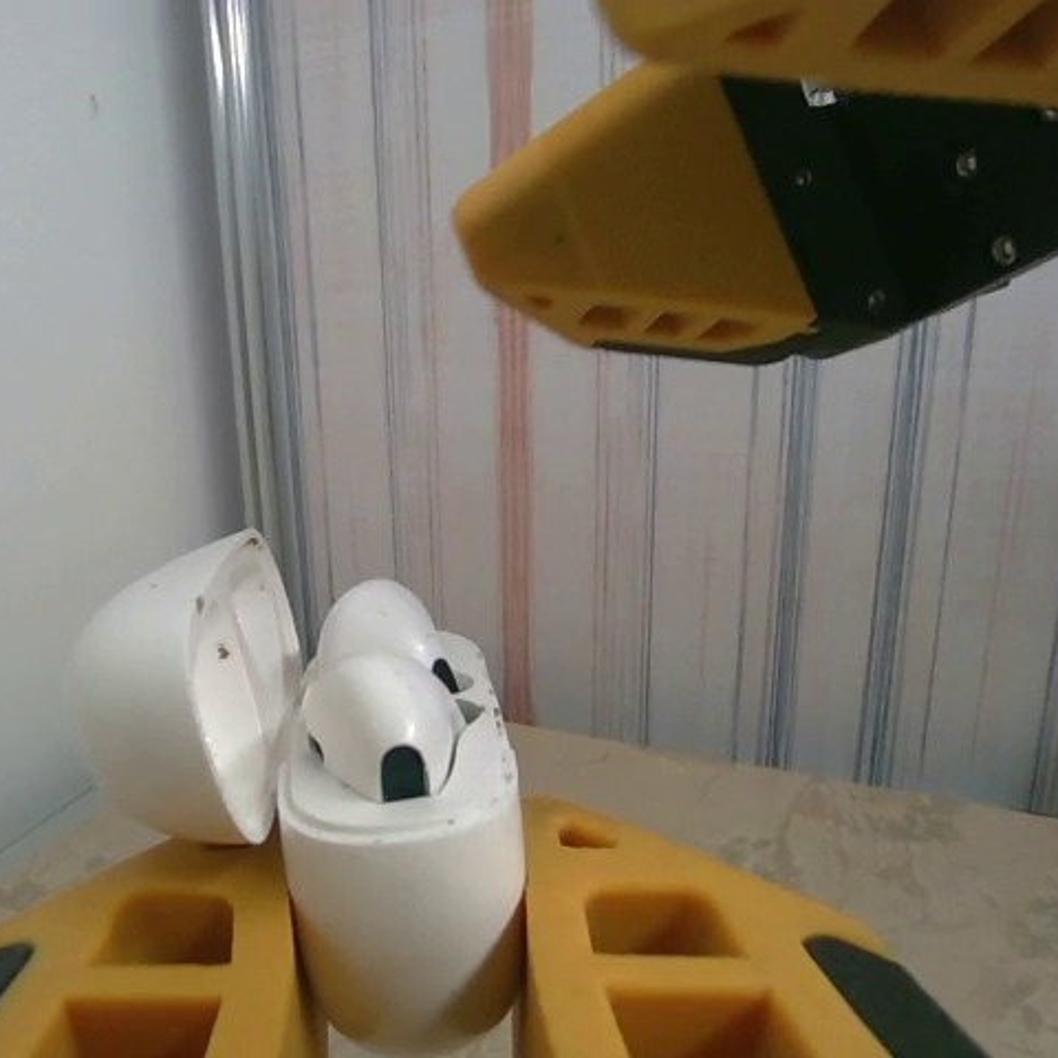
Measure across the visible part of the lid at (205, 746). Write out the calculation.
Actual span ≈ 2.5 cm
Edge pixels: (158, 572), (231, 842)
Span in the image = √((231 − 158)² + (842 − 572)²) = 280 px
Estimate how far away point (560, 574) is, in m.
0.761
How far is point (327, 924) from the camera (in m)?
0.066
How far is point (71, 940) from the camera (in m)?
0.063
